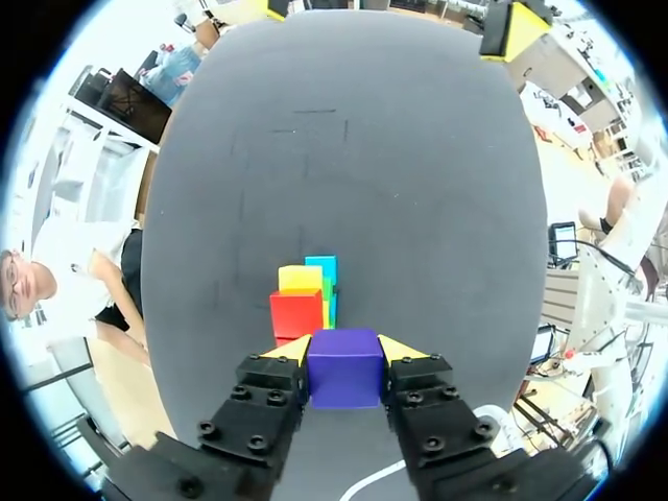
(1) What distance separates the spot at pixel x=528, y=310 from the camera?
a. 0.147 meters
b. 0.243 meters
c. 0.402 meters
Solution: b
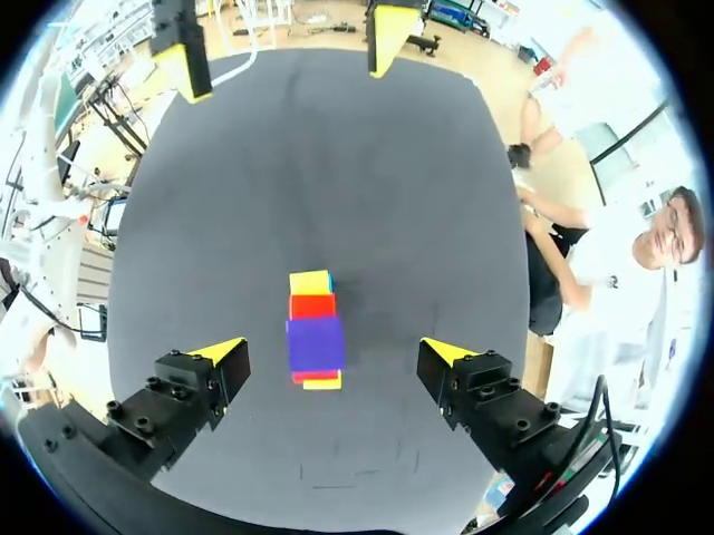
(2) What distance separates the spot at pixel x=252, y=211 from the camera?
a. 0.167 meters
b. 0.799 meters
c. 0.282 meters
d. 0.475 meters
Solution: c
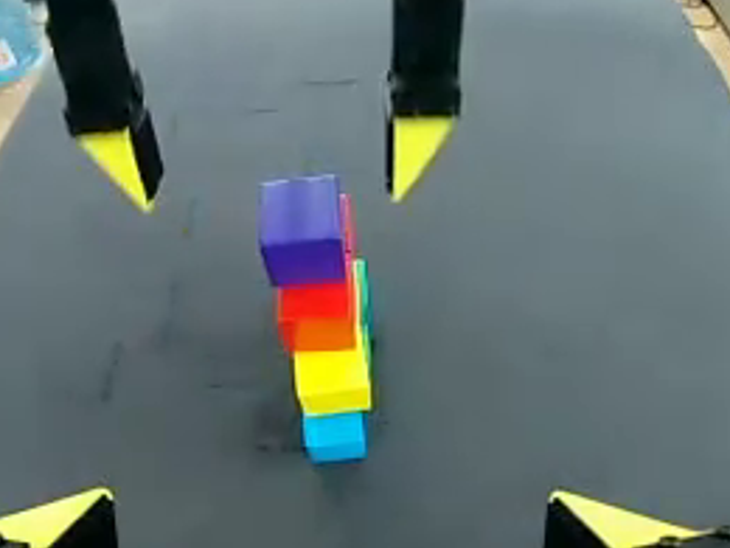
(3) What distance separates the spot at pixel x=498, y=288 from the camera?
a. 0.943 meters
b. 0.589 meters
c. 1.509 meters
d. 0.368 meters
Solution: d
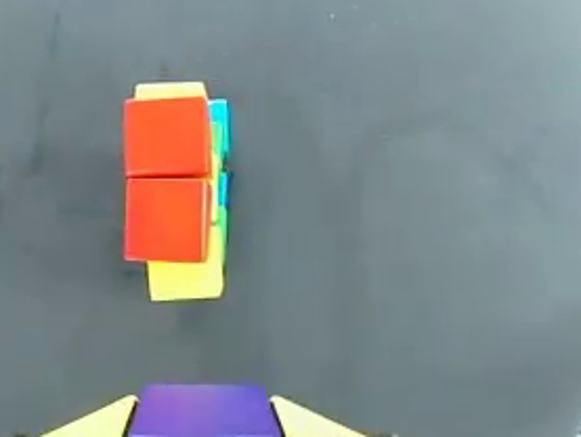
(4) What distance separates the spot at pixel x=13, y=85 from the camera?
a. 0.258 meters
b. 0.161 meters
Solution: a
